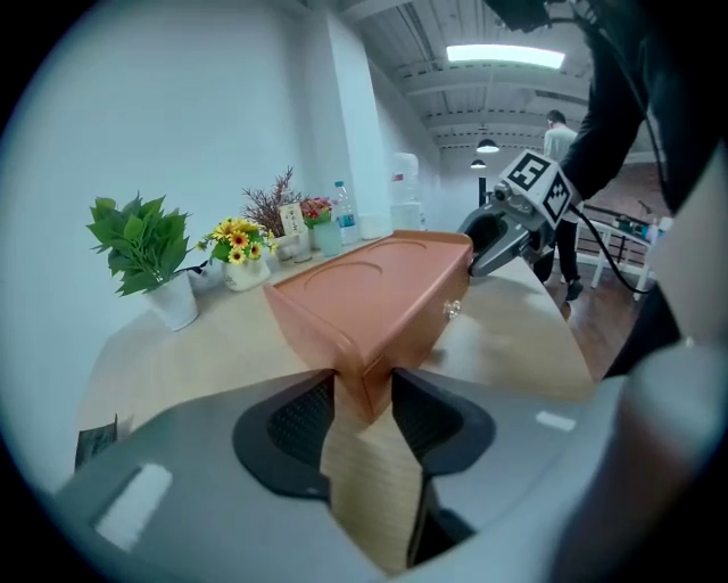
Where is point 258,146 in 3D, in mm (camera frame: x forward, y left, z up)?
(641, 534, 733)

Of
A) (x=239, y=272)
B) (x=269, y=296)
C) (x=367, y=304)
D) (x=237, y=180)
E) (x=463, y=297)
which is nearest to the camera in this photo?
(x=367, y=304)

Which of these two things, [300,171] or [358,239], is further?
[300,171]

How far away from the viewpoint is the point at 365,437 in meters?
0.11

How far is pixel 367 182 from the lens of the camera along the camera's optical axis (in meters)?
1.04

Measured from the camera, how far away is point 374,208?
45.97 inches

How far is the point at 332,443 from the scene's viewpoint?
10.6cm

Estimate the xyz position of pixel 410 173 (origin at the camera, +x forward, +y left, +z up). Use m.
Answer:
(1.332, -0.414, 1.036)

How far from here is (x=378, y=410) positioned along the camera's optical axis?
11.5 cm

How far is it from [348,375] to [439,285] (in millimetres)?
100

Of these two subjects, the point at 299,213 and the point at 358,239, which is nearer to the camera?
the point at 299,213

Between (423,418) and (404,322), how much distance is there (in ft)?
0.19

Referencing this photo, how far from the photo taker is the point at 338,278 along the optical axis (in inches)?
6.06

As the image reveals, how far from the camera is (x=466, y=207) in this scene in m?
3.85

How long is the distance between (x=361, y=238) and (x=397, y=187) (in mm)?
1140

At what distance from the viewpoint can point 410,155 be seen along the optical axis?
1.27 metres

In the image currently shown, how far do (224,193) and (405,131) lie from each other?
2833 mm

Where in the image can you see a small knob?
(452, 309)
